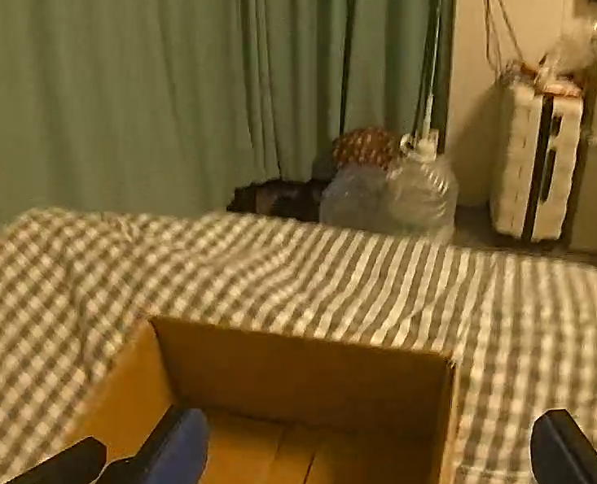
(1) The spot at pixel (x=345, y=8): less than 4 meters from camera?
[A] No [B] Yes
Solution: B
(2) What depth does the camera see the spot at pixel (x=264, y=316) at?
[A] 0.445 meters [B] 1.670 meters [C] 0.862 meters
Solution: A
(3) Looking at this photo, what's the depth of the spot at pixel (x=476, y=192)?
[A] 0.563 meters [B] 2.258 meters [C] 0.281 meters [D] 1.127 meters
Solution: B
